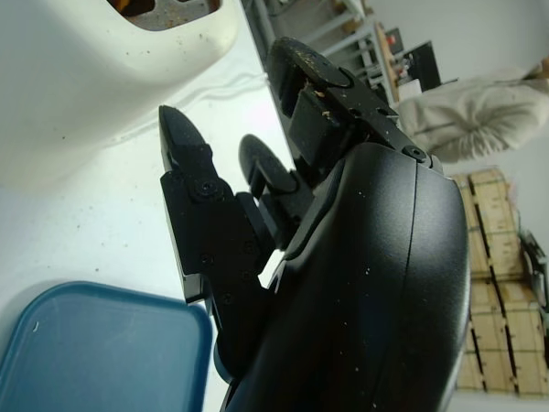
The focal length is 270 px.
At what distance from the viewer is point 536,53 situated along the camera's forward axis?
83.82 inches

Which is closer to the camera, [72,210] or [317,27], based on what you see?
[72,210]

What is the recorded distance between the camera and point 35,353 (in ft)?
0.543

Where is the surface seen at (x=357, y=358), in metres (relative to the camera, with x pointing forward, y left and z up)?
(0.049, -0.015, -0.027)

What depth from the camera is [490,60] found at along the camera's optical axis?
226.7 centimetres

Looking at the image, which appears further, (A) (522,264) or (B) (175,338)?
(A) (522,264)

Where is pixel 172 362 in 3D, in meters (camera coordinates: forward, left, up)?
(0.240, 0.090, -0.137)

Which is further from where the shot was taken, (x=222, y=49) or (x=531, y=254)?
(x=531, y=254)

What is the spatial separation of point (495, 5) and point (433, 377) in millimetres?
3210

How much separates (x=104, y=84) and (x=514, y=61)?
10.231ft

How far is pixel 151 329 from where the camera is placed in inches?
9.16

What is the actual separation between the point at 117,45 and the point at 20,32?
2.8 centimetres

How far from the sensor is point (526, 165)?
2.020 m

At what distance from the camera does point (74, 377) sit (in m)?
0.180

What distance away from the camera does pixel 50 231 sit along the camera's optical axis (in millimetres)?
194

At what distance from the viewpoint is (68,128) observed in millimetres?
119

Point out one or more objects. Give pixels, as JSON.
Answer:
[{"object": "seated person", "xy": [487, 109]}]

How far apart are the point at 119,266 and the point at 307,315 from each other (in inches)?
8.75
